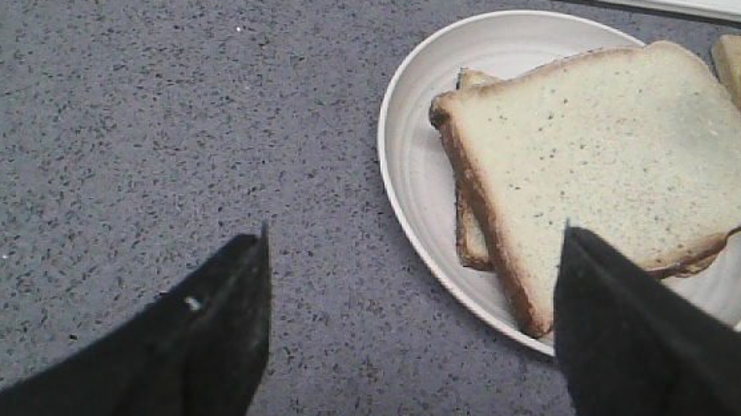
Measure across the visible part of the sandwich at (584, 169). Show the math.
Real size ≈ 14.4 cm
Endpoints: (458, 224), (731, 107)
Apparent size = √((731 - 458)² + (224 - 107)²) = 297 px
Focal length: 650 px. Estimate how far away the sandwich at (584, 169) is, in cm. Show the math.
Distance = focal length · real size / apparent size = 650 · 14.4 / 297 = 31.5 cm
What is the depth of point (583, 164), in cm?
29.1
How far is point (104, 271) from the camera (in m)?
0.264
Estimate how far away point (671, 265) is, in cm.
27.5
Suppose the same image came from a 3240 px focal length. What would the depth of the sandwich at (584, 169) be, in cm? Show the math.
Distance = focal length · real size / apparent size = 3240 · 14.4 / 297 = 157.1 cm
